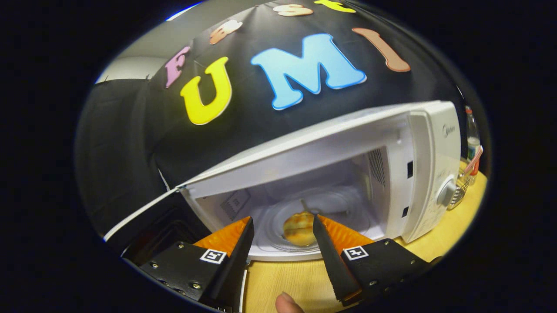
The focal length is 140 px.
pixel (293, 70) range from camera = 38.0 cm.
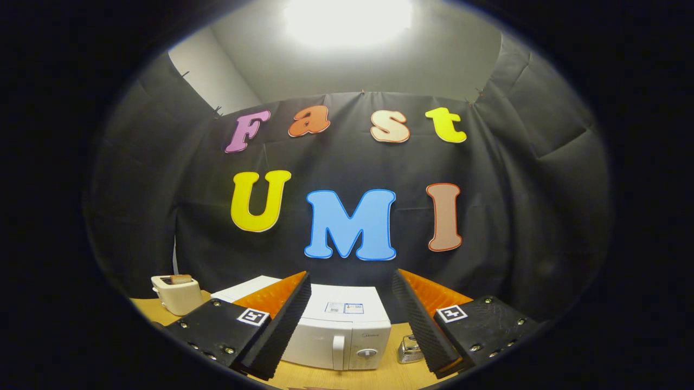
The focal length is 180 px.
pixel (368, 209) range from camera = 63.5 cm.
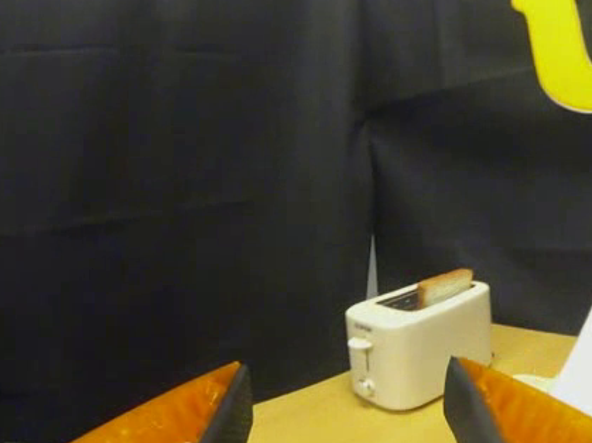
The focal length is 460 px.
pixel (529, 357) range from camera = 66.3 cm.
